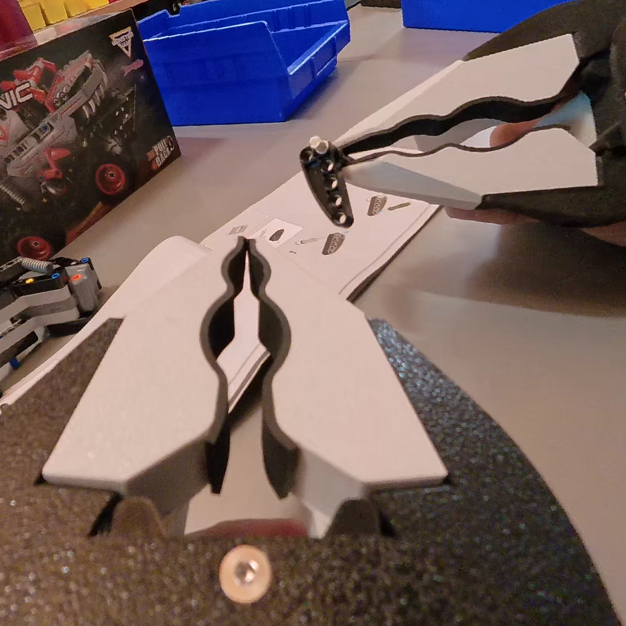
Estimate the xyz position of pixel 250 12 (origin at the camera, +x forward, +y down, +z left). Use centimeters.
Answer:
(56.0, -42.6, 9.3)

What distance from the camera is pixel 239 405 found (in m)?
0.206

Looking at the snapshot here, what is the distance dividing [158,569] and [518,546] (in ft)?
0.156

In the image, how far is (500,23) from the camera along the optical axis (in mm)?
569

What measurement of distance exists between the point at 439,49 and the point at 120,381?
0.631 meters

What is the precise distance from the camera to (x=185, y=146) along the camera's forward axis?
0.452m

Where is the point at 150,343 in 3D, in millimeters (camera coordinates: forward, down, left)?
(86, 6, 36)

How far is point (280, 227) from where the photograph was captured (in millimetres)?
306

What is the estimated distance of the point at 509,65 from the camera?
183 millimetres

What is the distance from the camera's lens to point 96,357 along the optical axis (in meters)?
0.081

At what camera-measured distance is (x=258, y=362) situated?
197mm

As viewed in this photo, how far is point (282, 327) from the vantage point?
0.319 feet

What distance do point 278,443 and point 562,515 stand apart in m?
0.042

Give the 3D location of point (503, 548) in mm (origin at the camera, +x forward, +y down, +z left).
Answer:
(63, 31, -24)

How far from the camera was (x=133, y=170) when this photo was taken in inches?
14.96
